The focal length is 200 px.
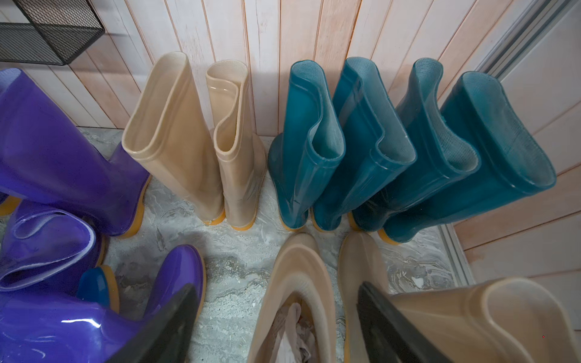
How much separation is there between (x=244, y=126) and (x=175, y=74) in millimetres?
135

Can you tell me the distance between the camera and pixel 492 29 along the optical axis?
359mm

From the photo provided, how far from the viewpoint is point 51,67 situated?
19.40 inches

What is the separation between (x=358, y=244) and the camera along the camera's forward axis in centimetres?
38.9

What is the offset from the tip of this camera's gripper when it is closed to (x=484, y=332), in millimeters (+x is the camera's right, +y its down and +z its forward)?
(141, 48, 45)

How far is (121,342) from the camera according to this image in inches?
9.37

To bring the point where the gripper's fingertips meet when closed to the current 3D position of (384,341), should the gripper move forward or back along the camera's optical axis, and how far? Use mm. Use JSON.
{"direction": "back", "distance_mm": 28}

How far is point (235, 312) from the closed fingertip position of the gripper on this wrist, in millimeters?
330

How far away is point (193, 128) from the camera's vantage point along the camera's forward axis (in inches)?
11.30

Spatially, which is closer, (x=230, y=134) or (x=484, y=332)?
(x=484, y=332)

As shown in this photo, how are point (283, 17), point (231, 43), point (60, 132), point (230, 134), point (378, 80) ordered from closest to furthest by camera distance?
point (230, 134) → point (378, 80) → point (60, 132) → point (283, 17) → point (231, 43)

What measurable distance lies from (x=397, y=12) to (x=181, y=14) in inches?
15.77

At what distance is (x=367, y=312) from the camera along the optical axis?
7.9 centimetres

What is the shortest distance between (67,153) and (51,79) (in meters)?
0.40

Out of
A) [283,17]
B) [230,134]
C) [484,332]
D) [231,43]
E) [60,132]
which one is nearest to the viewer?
[484,332]

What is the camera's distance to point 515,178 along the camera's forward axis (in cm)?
19.7

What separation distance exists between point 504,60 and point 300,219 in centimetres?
46.2

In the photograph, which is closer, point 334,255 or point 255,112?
point 334,255

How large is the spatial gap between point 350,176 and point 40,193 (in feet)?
1.30

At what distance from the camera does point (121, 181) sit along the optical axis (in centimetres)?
41.2

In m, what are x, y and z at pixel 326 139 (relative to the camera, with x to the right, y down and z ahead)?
(0.056, -0.043, 0.235)

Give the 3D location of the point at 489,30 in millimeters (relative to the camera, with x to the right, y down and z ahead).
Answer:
(376, -247, 361)

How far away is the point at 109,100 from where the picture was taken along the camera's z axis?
547 mm

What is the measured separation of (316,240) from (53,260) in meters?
0.40

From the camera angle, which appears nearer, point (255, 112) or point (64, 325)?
point (64, 325)

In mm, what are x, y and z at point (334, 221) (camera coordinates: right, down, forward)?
(104, 73, 377)

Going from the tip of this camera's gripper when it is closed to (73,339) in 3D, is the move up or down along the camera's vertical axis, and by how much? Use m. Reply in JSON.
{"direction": "down", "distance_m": 0.117}
